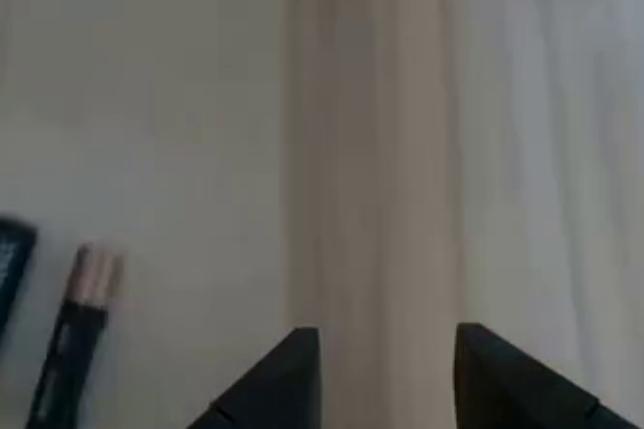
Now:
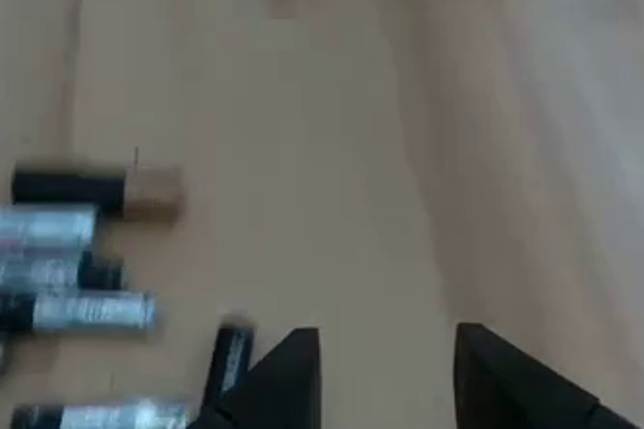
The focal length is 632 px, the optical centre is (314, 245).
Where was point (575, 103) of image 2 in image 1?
out of view
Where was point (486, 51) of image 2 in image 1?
out of view
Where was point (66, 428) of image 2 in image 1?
out of view
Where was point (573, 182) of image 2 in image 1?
[465, 94]
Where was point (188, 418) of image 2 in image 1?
out of view
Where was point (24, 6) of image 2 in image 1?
out of view
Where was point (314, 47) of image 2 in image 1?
out of view
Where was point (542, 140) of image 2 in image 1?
[445, 33]
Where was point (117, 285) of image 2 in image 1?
out of view
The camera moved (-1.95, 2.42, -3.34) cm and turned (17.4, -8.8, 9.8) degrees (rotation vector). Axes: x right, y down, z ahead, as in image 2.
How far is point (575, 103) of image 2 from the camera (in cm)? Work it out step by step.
In image 1: out of view, so can't triangulate
Depth by eye ≈ 23.6 cm
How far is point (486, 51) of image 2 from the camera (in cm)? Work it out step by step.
In image 1: out of view, so can't triangulate
Depth by eye ≈ 24.5 cm
